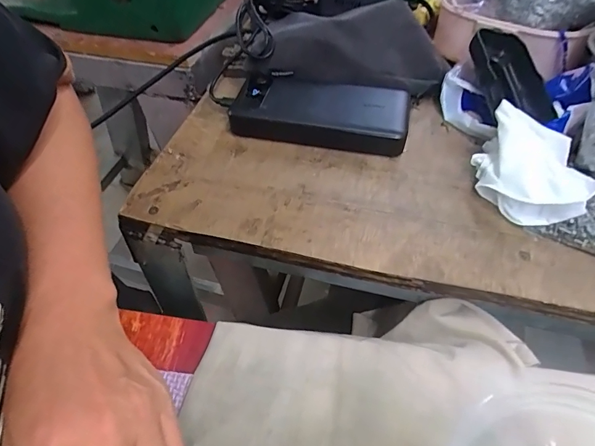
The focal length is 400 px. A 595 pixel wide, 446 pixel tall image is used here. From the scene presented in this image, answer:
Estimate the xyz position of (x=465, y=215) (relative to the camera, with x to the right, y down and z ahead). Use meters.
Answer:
(0.124, -0.006, 0.302)

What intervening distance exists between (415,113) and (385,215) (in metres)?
0.15

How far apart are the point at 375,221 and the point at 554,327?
0.16m

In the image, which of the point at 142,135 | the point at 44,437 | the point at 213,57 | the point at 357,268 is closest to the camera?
the point at 44,437

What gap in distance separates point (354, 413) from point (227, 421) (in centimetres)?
7.5

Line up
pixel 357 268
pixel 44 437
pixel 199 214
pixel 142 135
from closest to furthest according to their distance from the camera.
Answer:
1. pixel 44 437
2. pixel 357 268
3. pixel 199 214
4. pixel 142 135

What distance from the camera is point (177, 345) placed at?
0.28m

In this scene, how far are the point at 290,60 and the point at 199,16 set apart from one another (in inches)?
12.27

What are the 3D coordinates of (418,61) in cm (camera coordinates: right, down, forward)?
(11.8, -15.8, 39.7)

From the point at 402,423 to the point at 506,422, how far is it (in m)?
0.06

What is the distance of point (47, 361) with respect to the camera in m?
0.19

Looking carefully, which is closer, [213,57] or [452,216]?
[452,216]

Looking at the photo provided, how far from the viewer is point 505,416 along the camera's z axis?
0.785 ft

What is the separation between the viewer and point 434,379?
0.844 feet

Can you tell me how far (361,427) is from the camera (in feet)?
0.77

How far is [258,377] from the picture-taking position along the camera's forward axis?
25.5 centimetres

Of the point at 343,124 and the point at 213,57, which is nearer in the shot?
the point at 343,124

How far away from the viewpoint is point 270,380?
0.834ft

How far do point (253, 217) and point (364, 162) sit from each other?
0.11 m

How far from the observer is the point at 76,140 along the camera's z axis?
28.5 centimetres

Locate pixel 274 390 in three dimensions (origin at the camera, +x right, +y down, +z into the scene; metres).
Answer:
(-0.014, 0.104, 0.250)

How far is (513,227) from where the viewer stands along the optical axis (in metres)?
0.30

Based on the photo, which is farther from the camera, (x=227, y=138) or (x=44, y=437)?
(x=227, y=138)
